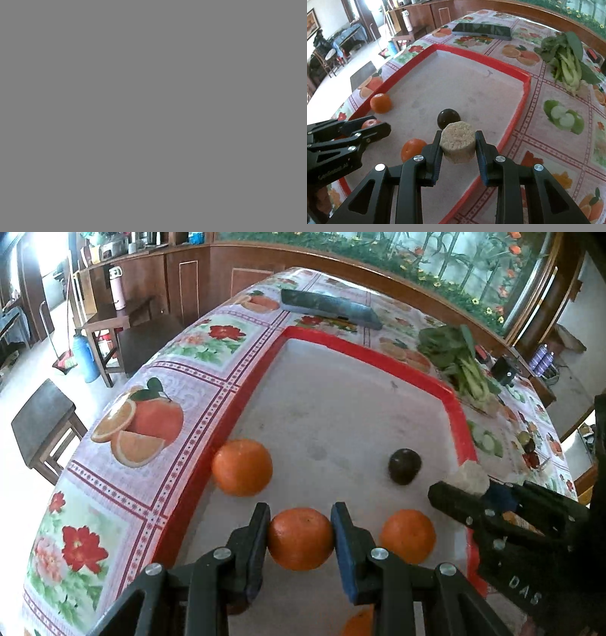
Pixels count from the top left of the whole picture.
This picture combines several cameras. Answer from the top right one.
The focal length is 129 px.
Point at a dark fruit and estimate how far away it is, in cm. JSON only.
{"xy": [448, 117], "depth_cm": 14.8}
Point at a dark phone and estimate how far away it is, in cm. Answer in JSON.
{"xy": [482, 30], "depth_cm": 30.7}
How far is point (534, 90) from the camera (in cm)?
18.4
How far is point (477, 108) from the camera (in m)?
0.18
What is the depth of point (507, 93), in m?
0.18
